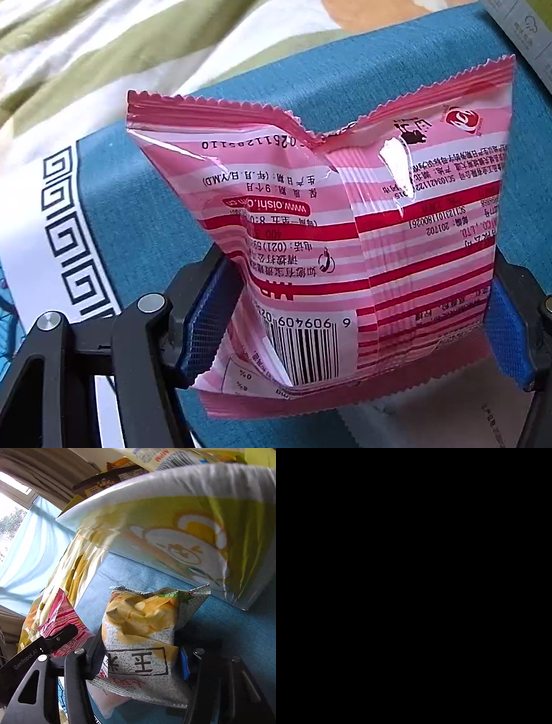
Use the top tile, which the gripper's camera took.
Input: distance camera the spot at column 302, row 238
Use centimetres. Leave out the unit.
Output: 7.8
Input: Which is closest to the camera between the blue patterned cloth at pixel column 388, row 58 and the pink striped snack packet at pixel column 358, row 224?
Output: pink striped snack packet
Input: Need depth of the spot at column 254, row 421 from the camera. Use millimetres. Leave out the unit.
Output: 158
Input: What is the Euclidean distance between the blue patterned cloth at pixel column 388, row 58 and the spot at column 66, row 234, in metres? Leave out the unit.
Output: 0.202
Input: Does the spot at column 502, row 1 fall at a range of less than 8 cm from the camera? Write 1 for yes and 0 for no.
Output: 0
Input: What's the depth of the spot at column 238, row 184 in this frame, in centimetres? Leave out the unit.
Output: 7.9
